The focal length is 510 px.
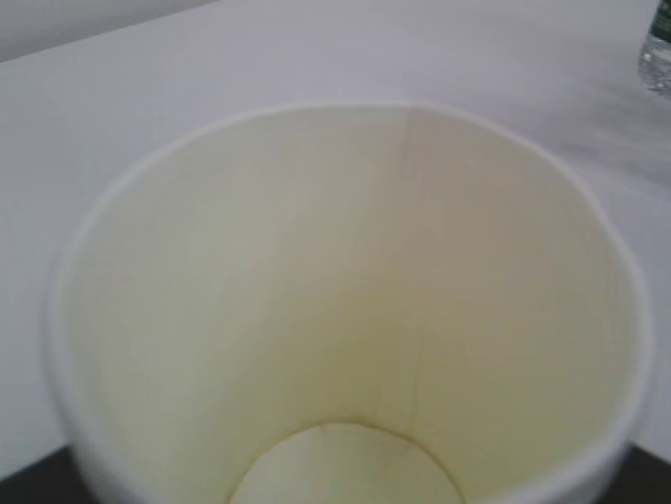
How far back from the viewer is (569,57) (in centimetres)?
37.8

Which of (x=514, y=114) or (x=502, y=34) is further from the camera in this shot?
(x=502, y=34)

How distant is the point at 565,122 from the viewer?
0.30 metres

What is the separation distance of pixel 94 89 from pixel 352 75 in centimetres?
16.3

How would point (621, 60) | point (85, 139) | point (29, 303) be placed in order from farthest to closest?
point (621, 60), point (85, 139), point (29, 303)

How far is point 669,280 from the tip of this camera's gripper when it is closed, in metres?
0.15

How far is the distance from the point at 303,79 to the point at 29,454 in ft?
0.86

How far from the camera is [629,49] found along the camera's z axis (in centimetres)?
39.1

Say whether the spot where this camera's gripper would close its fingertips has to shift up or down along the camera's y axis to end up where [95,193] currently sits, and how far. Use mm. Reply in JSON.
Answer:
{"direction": "up", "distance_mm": 51}

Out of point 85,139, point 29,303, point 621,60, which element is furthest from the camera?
point 621,60

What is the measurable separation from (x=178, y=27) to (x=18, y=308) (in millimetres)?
288

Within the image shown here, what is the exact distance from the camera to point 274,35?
1.313 ft

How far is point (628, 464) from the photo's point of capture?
0.07 metres

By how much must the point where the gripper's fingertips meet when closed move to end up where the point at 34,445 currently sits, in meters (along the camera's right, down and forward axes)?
(-0.089, 0.029, 0.029)

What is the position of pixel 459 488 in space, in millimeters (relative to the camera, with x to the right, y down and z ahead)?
(31, 63, 129)

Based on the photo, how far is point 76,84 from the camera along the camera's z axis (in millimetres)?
324

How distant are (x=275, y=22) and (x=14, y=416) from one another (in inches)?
13.82

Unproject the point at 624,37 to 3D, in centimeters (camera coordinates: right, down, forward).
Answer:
(22.9, -15.6, 41.2)

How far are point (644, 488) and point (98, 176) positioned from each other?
249mm

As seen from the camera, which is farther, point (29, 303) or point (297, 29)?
point (297, 29)

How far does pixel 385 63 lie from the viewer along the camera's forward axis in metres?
0.36

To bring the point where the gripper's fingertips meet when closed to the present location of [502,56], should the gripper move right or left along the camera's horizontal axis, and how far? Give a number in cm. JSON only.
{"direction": "right", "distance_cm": 11.9}

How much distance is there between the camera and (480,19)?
443 mm

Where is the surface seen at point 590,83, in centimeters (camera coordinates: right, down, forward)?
(16.9, -10.0, 34.4)

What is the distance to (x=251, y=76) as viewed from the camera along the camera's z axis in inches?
13.52

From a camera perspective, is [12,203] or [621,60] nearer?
[12,203]

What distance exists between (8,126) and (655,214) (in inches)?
12.99
